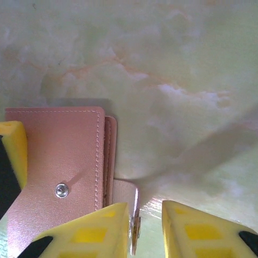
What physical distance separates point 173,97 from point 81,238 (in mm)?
87

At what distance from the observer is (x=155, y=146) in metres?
0.129

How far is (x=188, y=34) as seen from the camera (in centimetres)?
11.7

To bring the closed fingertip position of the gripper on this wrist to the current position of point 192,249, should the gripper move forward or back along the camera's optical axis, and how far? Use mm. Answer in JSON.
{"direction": "back", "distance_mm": 36}

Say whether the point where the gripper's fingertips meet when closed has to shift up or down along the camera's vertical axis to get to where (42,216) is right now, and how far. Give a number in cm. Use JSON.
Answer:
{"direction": "down", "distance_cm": 2.6}

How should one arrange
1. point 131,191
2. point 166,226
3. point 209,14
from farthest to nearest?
point 131,191 > point 209,14 > point 166,226

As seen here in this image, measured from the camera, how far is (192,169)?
12.3cm

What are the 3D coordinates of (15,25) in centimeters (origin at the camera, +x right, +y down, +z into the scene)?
(-7.9, -7.3, 15.1)

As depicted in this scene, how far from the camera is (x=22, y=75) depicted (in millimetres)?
153

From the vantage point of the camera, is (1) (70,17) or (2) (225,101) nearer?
(2) (225,101)

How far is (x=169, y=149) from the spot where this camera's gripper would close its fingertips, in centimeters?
4.5

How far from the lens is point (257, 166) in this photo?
11.2 centimetres

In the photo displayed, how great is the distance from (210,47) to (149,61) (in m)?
0.035

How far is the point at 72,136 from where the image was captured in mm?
139

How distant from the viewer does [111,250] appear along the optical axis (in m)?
0.057

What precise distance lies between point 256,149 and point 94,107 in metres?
0.100

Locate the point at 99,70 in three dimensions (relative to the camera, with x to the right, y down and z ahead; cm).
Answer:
(-1.9, -3.8, 13.5)

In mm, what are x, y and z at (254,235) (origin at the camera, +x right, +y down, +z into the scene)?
(37, 32, 60)

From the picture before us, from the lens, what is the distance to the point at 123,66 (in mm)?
130

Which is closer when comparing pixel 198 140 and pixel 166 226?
pixel 166 226

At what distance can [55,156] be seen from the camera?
14.3 cm

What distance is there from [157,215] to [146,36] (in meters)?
0.112

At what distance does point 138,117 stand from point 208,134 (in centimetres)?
4.3

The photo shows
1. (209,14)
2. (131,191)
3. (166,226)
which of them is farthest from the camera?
(131,191)

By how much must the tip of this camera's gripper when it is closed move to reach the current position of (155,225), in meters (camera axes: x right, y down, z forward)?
(0.010, 0.025, 0.042)

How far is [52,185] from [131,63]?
97 millimetres

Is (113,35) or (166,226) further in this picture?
(113,35)
